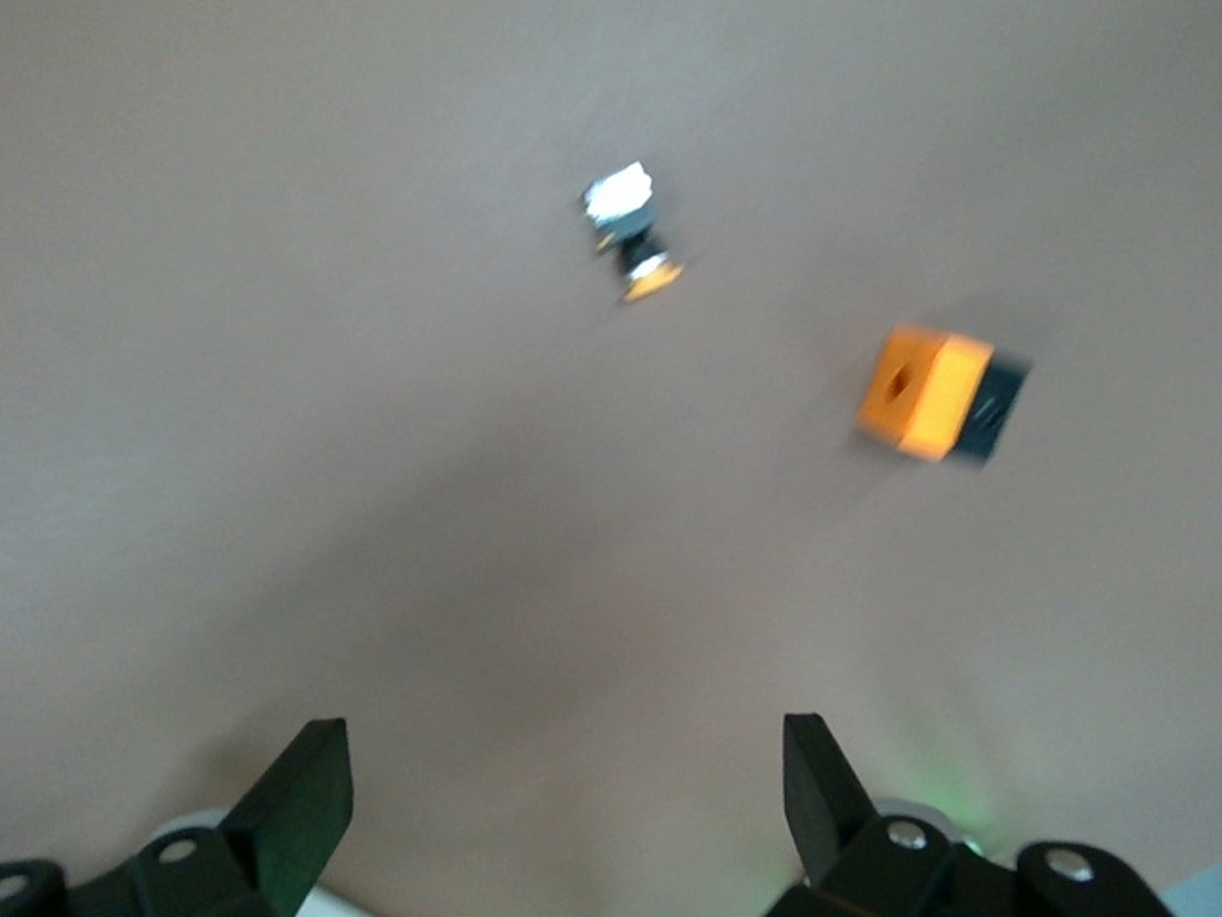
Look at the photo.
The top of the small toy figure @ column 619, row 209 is 3.1 cm above the table.
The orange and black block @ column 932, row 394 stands 7.5 cm high.
